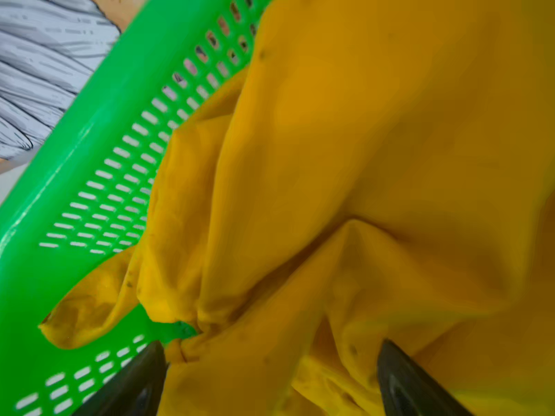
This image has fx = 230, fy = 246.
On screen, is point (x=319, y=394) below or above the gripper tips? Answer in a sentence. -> Point (x=319, y=394) appears below the gripper tips in the frame.
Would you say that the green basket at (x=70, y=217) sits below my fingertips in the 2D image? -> No.
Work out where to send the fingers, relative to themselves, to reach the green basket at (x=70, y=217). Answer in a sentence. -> The green basket at (x=70, y=217) is 10.4 centimetres left, 3.4 centimetres up and 4.9 centimetres forward.
